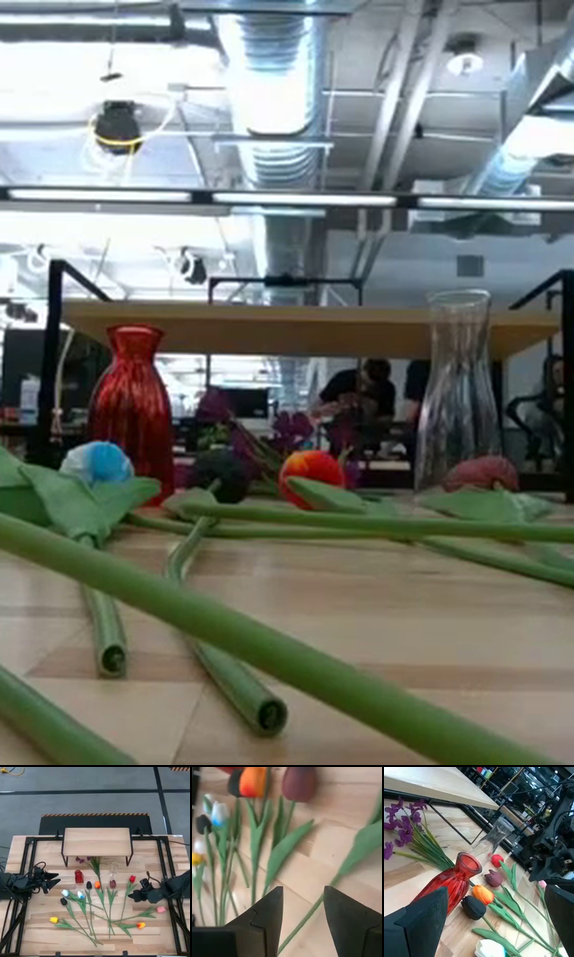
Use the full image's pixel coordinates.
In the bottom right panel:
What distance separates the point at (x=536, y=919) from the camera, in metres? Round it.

0.46

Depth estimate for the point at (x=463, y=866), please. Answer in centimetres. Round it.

21

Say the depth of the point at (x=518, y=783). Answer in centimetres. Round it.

442

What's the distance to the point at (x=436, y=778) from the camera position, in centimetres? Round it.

26

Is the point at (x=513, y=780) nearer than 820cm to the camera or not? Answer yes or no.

Yes.

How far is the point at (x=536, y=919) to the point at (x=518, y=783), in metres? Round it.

4.62

